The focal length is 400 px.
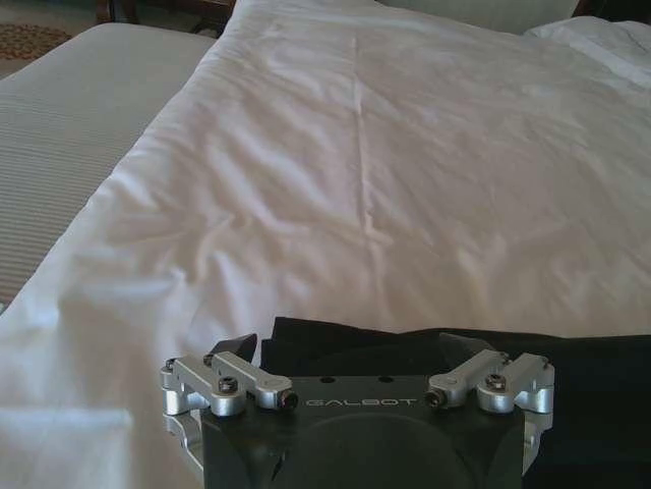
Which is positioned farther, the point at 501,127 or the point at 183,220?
the point at 501,127

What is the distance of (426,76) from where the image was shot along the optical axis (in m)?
0.823

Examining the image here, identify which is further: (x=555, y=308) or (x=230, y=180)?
(x=230, y=180)

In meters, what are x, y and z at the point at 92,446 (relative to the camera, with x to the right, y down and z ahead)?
(-0.141, 0.117, 0.236)

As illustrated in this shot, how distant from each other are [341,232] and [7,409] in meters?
0.289

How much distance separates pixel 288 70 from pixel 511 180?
45.1cm

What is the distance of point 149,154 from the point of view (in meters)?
0.473

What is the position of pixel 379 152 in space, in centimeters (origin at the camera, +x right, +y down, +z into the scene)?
(6.8, -12.8, 52.7)

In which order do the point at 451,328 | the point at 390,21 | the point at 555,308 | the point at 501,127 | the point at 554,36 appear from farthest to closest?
the point at 554,36 > the point at 390,21 > the point at 501,127 > the point at 555,308 > the point at 451,328

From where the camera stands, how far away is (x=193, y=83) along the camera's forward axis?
0.654m

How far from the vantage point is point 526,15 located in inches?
119.05

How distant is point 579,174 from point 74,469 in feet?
2.308

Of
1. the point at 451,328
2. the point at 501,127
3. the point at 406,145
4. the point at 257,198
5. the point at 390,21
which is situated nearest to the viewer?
the point at 451,328

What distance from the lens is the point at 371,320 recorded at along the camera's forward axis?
0.323 m

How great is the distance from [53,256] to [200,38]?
122.5cm

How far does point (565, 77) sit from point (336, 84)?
0.624 m

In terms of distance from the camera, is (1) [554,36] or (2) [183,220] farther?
(1) [554,36]

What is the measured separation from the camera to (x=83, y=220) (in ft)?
1.255

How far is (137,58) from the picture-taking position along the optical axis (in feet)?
3.618

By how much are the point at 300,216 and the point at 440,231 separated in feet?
0.520

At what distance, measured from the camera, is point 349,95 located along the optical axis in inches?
26.79

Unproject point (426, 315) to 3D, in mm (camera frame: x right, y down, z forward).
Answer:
(82, 55, 335)

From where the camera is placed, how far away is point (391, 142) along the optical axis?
1.838 ft
